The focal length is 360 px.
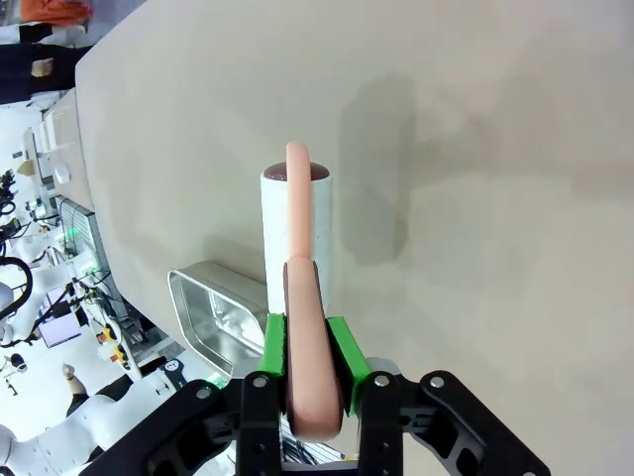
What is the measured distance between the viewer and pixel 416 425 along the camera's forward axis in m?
0.105

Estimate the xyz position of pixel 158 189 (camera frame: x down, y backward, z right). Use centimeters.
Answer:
(-8.0, -49.0, -23.6)

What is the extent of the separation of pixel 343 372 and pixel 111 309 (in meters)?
1.943

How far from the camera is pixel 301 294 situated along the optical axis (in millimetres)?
153

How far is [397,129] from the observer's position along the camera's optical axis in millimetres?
236

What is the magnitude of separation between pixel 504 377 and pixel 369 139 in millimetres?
210

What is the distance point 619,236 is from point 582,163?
0.050 m

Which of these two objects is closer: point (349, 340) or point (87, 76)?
point (349, 340)

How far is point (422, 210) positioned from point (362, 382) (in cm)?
16.2

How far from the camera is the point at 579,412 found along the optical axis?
0.203 metres

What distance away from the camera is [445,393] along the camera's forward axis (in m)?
0.102

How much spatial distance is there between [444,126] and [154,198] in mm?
446

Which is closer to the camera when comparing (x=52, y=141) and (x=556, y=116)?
(x=556, y=116)

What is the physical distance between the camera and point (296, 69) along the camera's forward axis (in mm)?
270

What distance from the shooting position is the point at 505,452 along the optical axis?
0.247ft

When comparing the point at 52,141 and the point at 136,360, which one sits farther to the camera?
the point at 136,360

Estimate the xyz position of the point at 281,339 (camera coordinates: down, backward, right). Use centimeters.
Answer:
(3.6, -13.0, -1.4)

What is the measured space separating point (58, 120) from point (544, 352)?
1.828m

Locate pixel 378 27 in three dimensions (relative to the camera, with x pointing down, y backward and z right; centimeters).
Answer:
(-14.9, -21.5, 4.2)

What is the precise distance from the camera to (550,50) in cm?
15.3

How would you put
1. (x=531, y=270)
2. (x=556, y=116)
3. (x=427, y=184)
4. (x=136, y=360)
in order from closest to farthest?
(x=556, y=116) → (x=531, y=270) → (x=427, y=184) → (x=136, y=360)

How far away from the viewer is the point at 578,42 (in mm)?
140

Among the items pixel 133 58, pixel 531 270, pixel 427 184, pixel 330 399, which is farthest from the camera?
pixel 133 58
